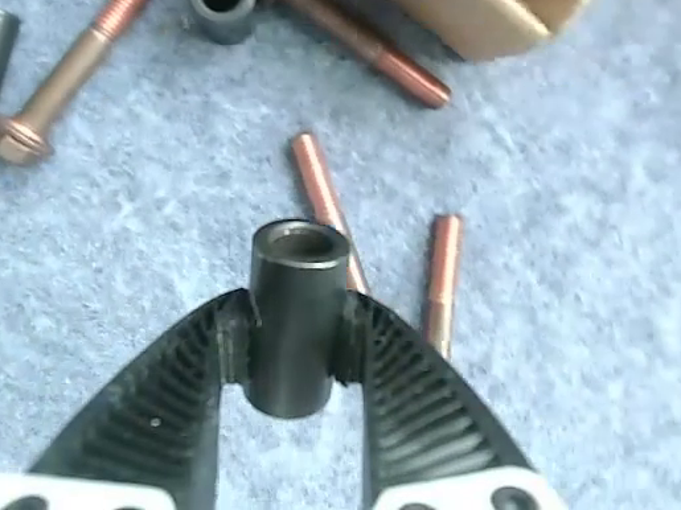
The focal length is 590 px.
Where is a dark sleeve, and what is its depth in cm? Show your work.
Location: (294, 272)
Edge pixels: (254, 314), (337, 323)
Apparent size = √((337 − 254)² + (323 − 314)²) = 83 px
True size ≈ 1.5 cm
Distance from the camera = focal length × true size / apparent size = 590 × 1.5 / 83 = 10.7 cm
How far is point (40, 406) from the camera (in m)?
0.194
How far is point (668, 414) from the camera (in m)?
0.220
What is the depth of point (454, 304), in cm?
20.6
